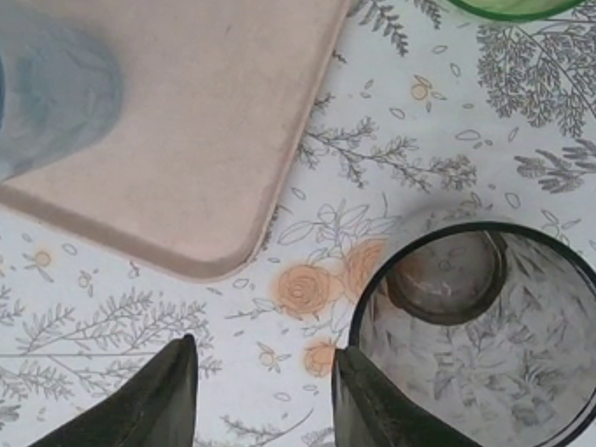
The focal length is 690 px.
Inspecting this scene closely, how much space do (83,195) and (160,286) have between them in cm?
6.4

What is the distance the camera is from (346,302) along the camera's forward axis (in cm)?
36.2

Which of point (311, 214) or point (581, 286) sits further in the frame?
point (311, 214)

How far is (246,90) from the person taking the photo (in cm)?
34.8

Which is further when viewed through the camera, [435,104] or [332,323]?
[332,323]

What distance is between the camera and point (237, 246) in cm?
36.2

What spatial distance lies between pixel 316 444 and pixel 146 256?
139mm

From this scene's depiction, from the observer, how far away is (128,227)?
0.367m

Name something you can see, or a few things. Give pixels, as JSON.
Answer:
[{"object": "grey glass", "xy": [488, 344]}]

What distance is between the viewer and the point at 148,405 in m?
0.102

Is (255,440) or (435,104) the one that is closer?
(435,104)

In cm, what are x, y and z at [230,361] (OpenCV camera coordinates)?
(-3.7, 7.6, 37.5)

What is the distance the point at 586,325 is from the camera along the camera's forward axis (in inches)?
9.05

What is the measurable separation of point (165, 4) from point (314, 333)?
18.4 centimetres

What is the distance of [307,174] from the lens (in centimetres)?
35.4

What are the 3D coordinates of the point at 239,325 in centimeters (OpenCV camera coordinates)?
(-3.2, 5.5, 37.1)

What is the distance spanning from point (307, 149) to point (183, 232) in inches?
3.09

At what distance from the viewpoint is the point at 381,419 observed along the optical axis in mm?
98
